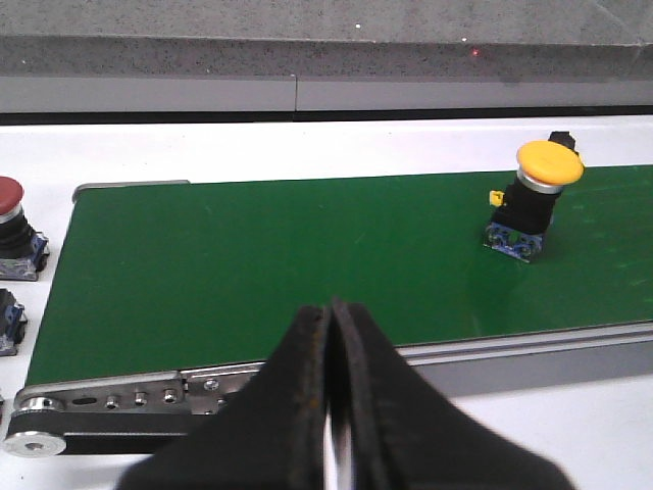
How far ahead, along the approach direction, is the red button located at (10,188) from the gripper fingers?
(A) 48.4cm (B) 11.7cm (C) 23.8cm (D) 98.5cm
C
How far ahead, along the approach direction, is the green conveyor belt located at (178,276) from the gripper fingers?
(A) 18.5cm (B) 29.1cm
A
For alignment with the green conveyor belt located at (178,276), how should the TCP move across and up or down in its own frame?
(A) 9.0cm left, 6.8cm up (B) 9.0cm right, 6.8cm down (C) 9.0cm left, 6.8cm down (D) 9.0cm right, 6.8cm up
C
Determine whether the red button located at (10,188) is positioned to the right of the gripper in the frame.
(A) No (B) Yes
A
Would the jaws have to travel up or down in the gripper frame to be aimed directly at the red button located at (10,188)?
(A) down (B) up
A
